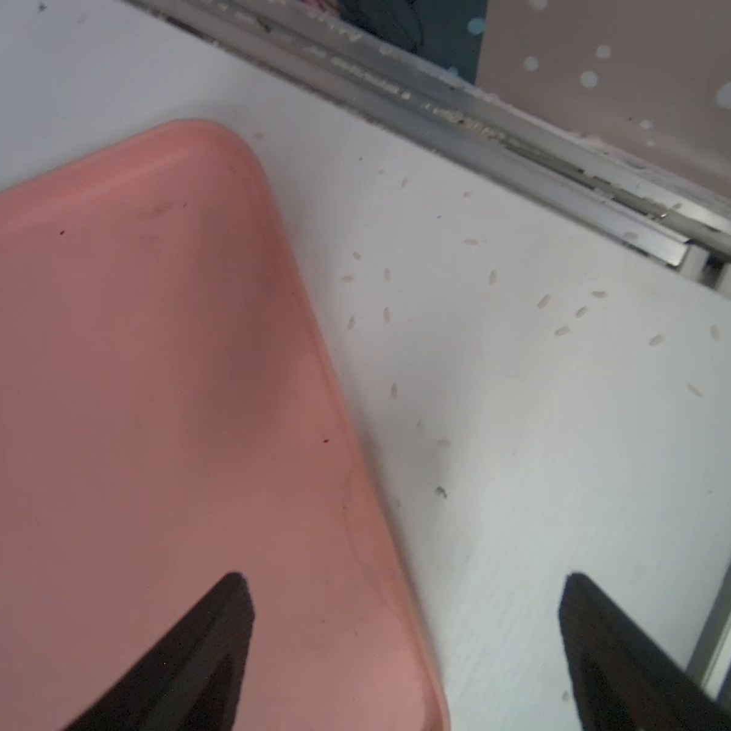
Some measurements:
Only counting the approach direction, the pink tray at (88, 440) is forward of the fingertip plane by 81 millimeters.
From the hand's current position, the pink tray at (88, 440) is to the left.
